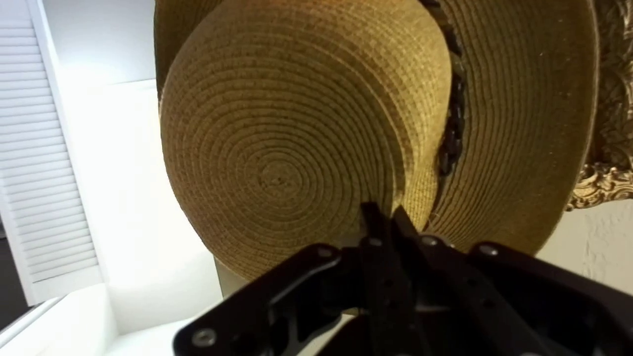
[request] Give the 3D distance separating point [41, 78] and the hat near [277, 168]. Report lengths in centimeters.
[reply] Roughly 181 centimeters.
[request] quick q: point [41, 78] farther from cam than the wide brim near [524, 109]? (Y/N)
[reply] Y.
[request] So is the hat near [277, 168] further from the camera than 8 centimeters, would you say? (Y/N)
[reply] Y.
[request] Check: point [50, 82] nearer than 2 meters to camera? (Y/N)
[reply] Y.
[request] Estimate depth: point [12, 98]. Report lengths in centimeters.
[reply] Roughly 146 centimeters.
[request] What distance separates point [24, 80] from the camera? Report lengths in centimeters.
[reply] Roughly 149 centimeters.
